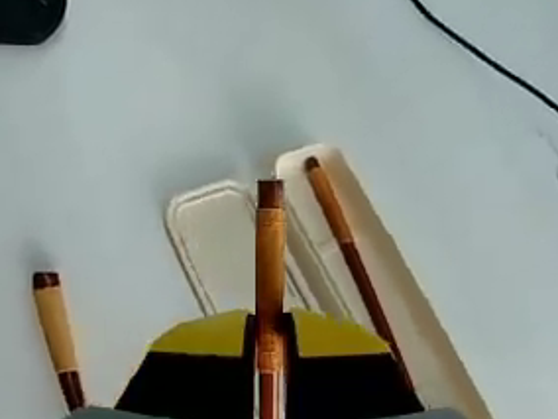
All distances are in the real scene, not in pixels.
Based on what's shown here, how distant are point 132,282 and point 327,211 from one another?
0.412 ft

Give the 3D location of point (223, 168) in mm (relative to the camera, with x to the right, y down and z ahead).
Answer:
(-36, -26, 264)

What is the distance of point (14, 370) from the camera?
0.176 m

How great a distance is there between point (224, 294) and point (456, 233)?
7.19 inches

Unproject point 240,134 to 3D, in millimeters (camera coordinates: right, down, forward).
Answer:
(-26, -50, 279)

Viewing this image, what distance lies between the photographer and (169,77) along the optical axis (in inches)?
11.00

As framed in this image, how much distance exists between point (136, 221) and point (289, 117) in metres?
0.135

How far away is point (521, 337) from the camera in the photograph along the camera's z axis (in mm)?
281

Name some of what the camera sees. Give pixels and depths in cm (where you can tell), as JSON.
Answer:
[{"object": "black cable", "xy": [503, 69]}, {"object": "black mouse", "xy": [6, 8], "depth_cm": 22.9}, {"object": "white desk", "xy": [122, 120], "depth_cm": 25.4}, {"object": "wood-handled spoon", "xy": [59, 337], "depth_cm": 18.7}, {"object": "cream cutlery case", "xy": [221, 229], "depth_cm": 24.5}]

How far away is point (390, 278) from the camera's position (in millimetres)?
251

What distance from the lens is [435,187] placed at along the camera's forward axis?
0.313 m

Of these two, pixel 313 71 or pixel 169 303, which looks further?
pixel 313 71

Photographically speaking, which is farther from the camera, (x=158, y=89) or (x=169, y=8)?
(x=169, y=8)

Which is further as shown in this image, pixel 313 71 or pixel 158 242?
pixel 313 71

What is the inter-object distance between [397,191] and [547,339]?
18.9 cm

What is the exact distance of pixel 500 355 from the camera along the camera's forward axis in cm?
26.9

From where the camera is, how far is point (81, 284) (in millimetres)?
208

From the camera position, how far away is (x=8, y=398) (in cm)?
16.9
